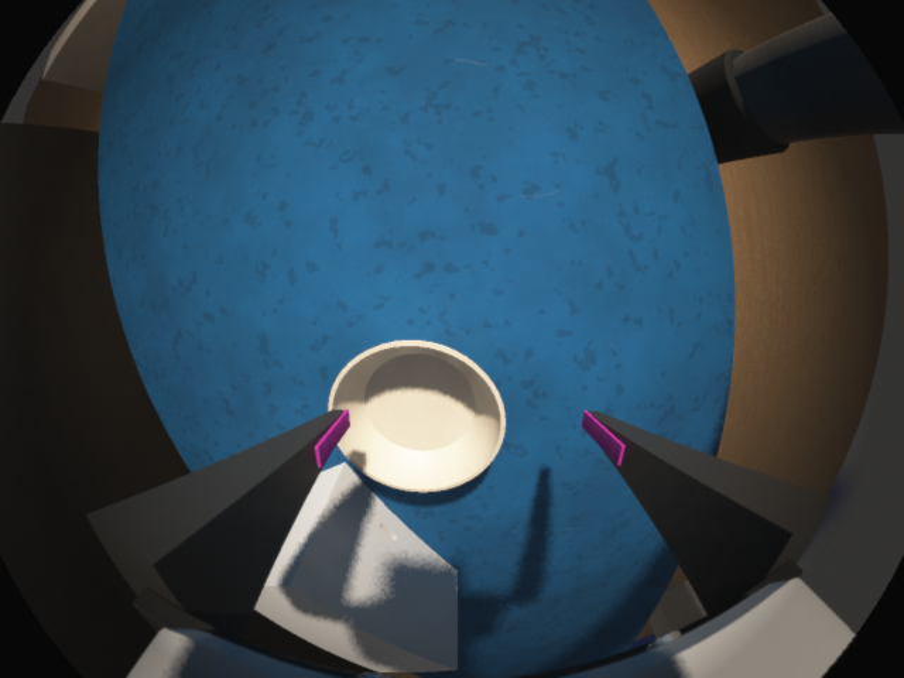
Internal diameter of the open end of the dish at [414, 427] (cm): 9.1
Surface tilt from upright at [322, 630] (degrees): 90
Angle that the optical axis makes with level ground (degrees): 73
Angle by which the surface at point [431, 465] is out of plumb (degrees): 32
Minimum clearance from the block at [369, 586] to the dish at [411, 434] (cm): 2.8
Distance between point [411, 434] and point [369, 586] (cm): 10.5
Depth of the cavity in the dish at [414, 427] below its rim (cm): 2.3
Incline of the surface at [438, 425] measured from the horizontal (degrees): 0
